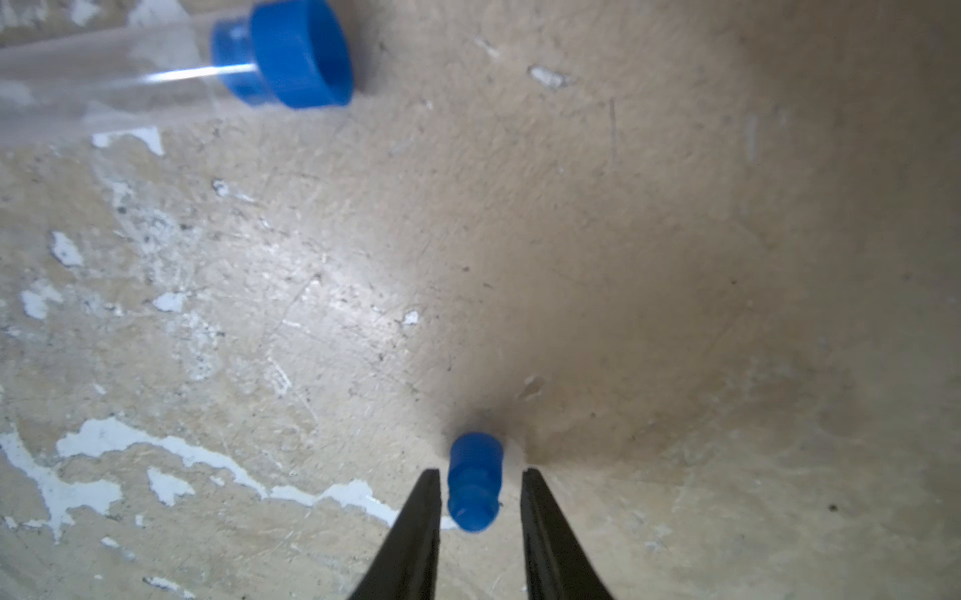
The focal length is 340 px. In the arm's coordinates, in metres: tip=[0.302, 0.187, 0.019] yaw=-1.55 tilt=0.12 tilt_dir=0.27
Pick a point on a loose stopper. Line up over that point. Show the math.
Loose stopper: at (474, 483)
Spot straight below the gripper: (480, 490)
Offset right in the image ≈ -0.002 m
Offset up in the image ≈ 0.005 m
Image right, in the arm's axes = (cos(yaw), sin(yaw)) = (cos(-1.55), sin(-1.55)) = (0.021, -1.000)
Image up, in the arm's axes = (-sin(yaw), cos(yaw)) = (1.000, 0.021)
Move = offset right × image right + offset up × image up = -0.002 × (0.021, -1.000) + 0.005 × (1.000, 0.021) = (0.005, 0.002) m
Target = tip + move = (0.302, 0.187) + (0.005, 0.002) = (0.307, 0.189) m
Distance to move = √(0.005² + 0.002²) = 0.005 m
Lined up already (within 0.02 m)? 0.005 < 0.02, so yes
